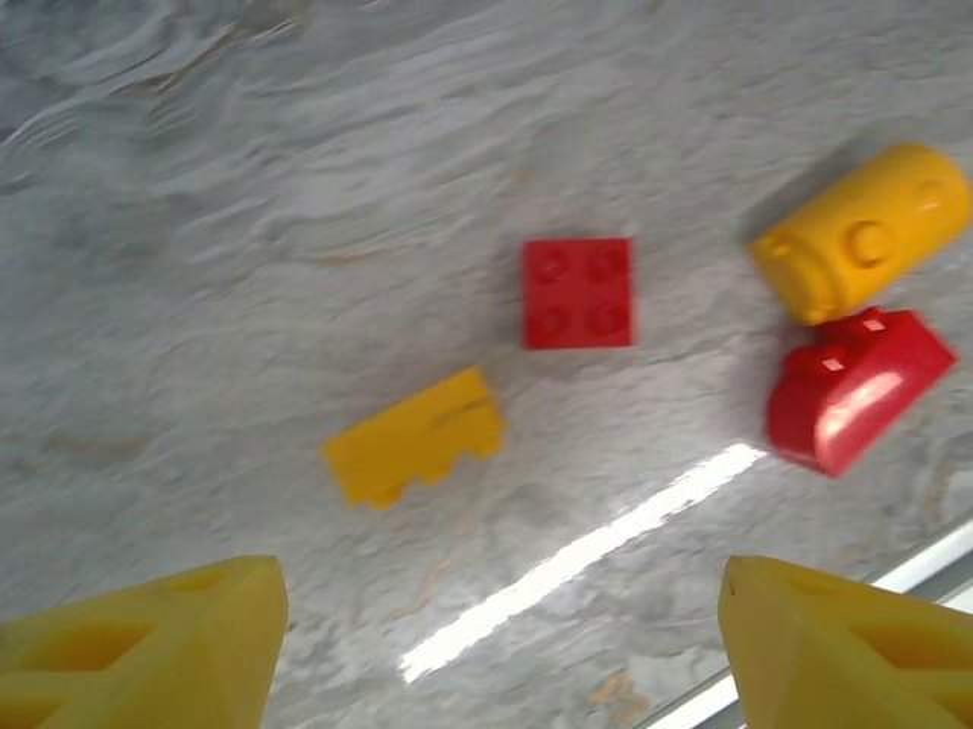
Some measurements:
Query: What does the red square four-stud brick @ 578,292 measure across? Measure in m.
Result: I'd say 0.031 m.
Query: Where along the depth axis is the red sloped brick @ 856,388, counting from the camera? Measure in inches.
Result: 6.3 in, roughly.
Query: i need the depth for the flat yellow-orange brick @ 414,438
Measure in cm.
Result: That's 15.9 cm.
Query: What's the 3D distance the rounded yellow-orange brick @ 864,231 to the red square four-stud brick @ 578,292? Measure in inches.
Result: ~3.1 in
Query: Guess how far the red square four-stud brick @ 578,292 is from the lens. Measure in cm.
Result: It's roughly 17.2 cm from the lens.
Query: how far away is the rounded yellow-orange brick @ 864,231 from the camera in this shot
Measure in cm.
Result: 15.9 cm or so.
